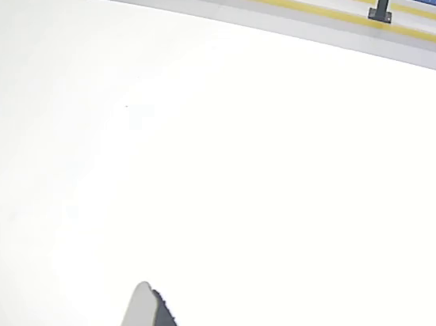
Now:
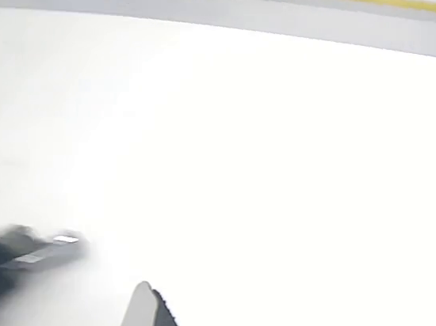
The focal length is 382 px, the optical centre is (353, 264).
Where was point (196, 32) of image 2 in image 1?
[85, 2]
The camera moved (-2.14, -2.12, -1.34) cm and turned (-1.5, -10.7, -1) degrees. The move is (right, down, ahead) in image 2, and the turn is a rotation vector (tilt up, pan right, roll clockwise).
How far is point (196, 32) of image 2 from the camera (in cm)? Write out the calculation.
In image 1: (85, 2)
Lens distortion: too large to triangulate
Estimated depth ≈ 42.7 cm
